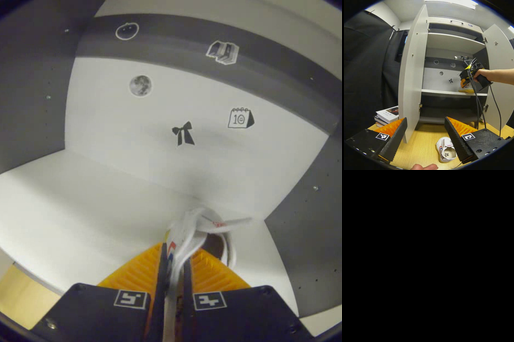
Q: Looking at this photo, what's the depth of the shelf located at (70,210)?
A: about 212 mm
Q: Estimate the real-world distance between the back wall located at (153,155) and the shelf located at (70,210).
A: about 184 mm
Q: How far back from the lens is the point at (216,104)?
A: about 252 mm
Q: Let me know the depth of the back wall located at (153,155).
A: about 328 mm
Q: Depth of the point at (70,181) from the viewer?
A: about 272 mm
